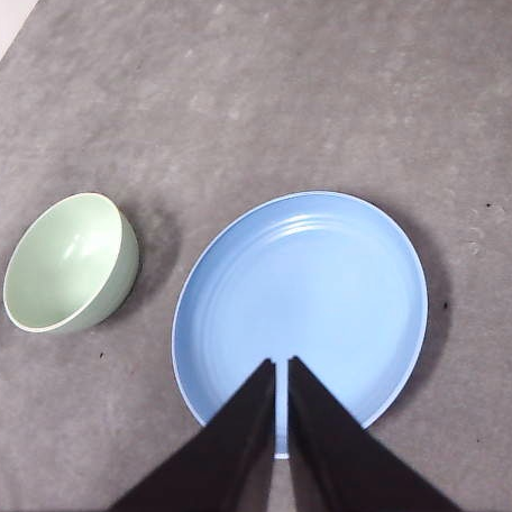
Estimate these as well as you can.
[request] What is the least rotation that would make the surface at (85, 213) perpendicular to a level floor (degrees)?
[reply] 37°
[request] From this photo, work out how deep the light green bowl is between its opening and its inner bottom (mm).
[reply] 50 mm
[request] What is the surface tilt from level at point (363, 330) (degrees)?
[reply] 11°
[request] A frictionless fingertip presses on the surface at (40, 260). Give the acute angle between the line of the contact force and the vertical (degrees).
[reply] 84°
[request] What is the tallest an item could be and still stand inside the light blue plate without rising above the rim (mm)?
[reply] 24 mm
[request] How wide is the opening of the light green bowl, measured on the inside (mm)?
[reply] 132 mm
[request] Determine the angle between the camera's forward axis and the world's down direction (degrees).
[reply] 38°
